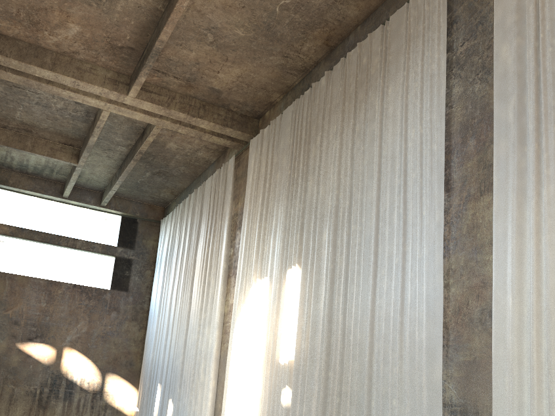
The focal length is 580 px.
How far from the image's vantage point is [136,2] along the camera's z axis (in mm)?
12530

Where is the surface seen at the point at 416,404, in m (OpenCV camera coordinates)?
(1.97, 2.78, 7.88)

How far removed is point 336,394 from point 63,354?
1490 cm

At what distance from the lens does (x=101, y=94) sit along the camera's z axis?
15022 millimetres

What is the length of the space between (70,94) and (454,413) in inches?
481

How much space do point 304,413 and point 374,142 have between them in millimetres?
5129

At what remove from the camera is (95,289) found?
22467mm

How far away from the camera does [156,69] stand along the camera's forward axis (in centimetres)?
1475

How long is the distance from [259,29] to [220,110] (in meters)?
3.62

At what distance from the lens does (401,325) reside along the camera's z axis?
28.0 feet

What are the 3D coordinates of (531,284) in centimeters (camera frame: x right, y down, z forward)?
(295, 89, 660)

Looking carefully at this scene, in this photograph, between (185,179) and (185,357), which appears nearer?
(185,357)

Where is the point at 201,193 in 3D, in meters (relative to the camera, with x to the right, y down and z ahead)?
(-2.55, -0.45, 19.52)

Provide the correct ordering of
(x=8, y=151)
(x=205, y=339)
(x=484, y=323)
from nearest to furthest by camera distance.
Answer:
1. (x=484, y=323)
2. (x=205, y=339)
3. (x=8, y=151)

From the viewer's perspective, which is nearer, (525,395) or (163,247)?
(525,395)

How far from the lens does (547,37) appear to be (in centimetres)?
748

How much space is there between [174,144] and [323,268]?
30.0 feet

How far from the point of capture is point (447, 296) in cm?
809

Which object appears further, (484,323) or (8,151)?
(8,151)

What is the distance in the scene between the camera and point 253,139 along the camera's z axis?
53.1ft

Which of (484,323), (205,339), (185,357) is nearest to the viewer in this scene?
(484,323)

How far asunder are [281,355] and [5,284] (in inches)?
538

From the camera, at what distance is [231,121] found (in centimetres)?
1622
